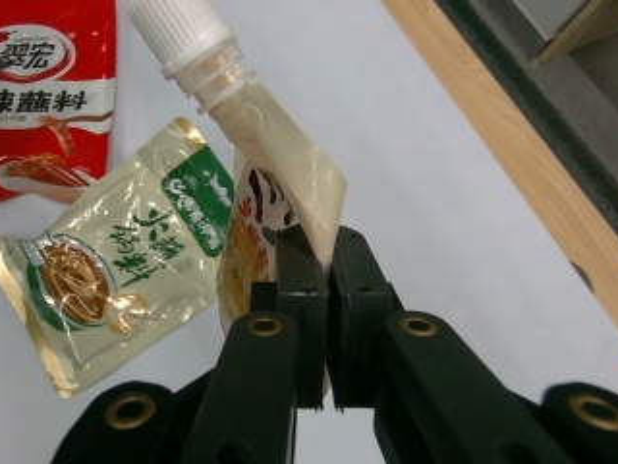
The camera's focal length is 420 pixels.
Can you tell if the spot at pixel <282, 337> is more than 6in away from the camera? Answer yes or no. No.
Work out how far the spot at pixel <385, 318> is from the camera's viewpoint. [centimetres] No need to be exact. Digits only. 7
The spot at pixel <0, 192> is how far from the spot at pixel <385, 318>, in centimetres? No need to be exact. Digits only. 33
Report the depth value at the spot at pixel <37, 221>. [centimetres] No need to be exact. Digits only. 30
